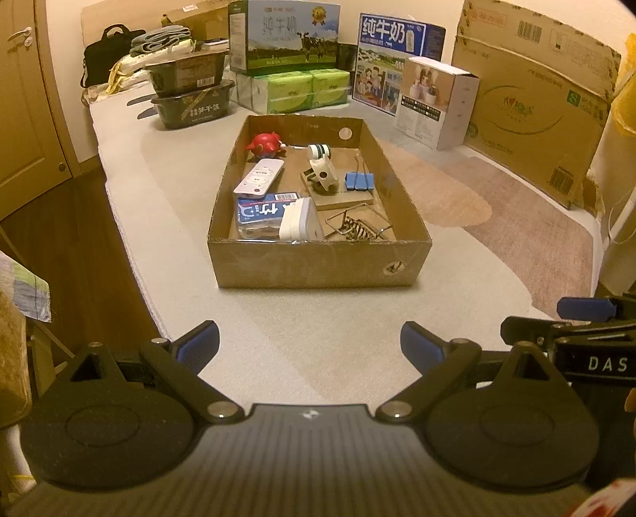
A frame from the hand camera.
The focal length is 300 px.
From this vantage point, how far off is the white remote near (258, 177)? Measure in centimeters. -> The camera is 38.3 cm from the white remote near (258, 177).
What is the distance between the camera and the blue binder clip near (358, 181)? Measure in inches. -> I'd say 16.3 in.
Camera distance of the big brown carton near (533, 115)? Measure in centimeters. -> Close to 45.4 cm.
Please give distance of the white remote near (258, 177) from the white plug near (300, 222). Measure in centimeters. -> Around 14.2 cm, point to point.
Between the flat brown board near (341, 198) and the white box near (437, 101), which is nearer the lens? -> The flat brown board sits closer.
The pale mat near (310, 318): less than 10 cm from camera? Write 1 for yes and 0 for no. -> 0
